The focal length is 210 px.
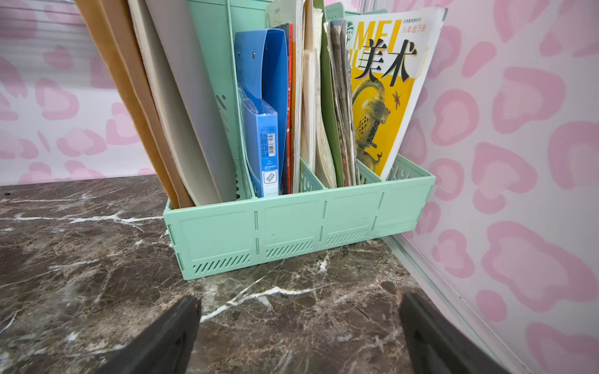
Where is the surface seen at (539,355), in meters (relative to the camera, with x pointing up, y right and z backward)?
(-0.168, 0.260, -0.225)

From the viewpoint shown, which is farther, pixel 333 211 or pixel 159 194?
pixel 159 194

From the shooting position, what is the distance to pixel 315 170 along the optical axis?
0.305m

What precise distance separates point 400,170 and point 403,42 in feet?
0.550

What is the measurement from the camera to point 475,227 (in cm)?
27.7

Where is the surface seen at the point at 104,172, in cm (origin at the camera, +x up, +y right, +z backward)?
(2.9, -39.4, -42.8)

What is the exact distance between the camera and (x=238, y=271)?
25.0 centimetres

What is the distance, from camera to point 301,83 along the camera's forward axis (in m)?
0.241

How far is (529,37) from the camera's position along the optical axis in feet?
0.703

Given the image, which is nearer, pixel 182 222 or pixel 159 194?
pixel 182 222

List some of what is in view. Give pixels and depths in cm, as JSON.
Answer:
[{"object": "organizer", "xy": [291, 232], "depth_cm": 24.9}]

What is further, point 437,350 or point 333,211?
point 333,211

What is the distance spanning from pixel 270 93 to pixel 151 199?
262 millimetres

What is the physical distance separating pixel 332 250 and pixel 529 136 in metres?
0.245

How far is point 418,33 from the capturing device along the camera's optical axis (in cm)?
26.5

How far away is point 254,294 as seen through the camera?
228mm

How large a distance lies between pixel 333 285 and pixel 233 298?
11.2 centimetres

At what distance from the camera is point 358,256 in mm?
278
